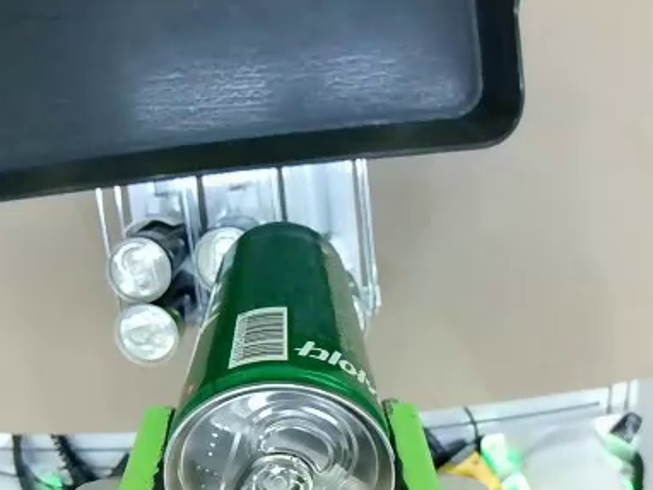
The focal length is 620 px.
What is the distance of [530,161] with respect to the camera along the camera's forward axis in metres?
0.589

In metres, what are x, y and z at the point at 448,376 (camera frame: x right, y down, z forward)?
(0.127, 0.135, 0.625)

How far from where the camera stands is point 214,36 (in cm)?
36.9

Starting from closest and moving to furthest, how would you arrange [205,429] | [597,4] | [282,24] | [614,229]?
[205,429] → [282,24] → [597,4] → [614,229]

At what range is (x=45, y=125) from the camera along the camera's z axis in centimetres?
37.6

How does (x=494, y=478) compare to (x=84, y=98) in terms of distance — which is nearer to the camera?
(x=84, y=98)

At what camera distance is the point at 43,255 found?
0.588 meters

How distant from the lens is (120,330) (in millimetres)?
477

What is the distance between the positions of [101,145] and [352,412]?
322 millimetres

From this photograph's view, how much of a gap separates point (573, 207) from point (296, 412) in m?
0.554

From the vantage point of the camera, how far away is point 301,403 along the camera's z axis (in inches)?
4.44

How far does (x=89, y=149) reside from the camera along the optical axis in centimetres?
38.1

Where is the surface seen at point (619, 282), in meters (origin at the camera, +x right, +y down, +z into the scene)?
(0.314, 0.040, 0.616)

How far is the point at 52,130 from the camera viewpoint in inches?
14.83

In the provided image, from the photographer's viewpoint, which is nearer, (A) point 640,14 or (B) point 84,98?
(B) point 84,98

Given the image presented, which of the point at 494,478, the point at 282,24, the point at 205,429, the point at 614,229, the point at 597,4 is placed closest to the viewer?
the point at 205,429

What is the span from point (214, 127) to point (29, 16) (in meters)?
0.148

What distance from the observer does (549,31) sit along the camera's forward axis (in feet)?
1.858

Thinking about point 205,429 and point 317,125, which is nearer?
point 205,429

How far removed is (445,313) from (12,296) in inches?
17.61

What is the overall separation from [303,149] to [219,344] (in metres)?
0.253

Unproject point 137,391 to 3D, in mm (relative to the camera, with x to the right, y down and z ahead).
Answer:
(-196, 154, 617)

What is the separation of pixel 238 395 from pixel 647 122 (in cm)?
61.3
